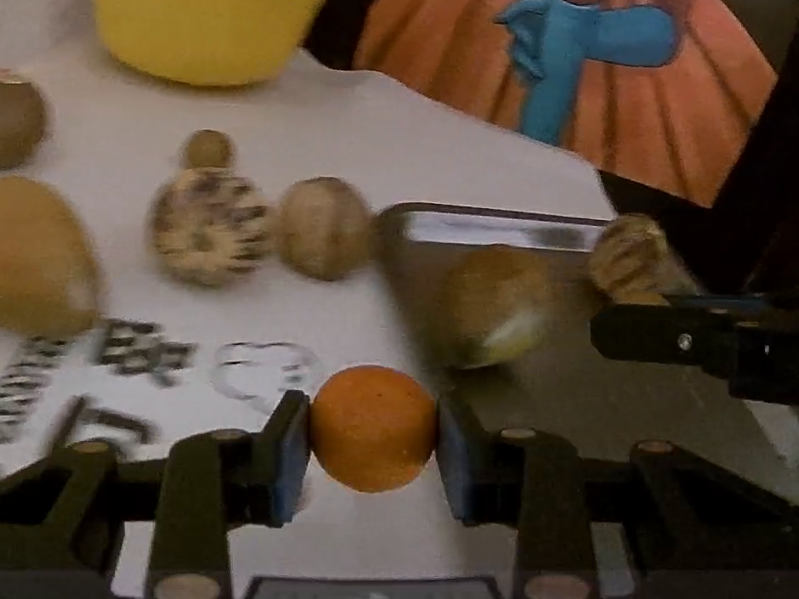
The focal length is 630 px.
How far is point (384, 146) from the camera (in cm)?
46.6
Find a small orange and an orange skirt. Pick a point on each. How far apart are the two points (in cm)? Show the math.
Small orange: pixel (373, 423), depth ≈ 13.7 cm
Orange skirt: pixel (671, 127), depth ≈ 84.1 cm
Difference across the image ≈ 49.5 cm
Depth difference = 84.1 - 13.7 = 70.4 cm
Distance = √(difference across the image² + depth difference²) = √(49.5² + 70.4²) = 86.1 cm
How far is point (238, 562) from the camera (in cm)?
16.8
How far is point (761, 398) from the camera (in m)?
0.132
